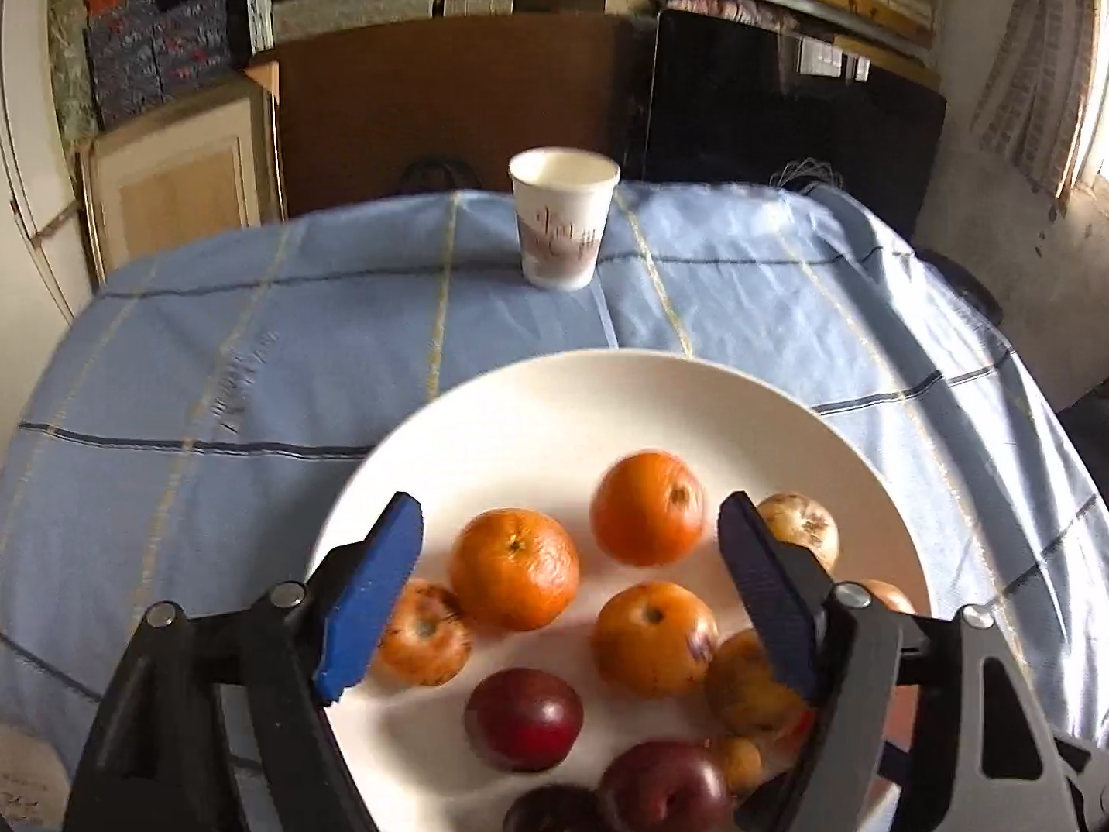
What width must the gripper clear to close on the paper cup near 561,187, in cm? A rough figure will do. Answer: 6cm
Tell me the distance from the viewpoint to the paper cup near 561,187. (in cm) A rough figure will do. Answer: 28cm
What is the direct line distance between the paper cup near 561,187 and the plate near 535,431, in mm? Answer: 151mm
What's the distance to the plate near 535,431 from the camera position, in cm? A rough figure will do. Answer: 23cm
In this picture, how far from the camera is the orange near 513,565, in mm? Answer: 150mm
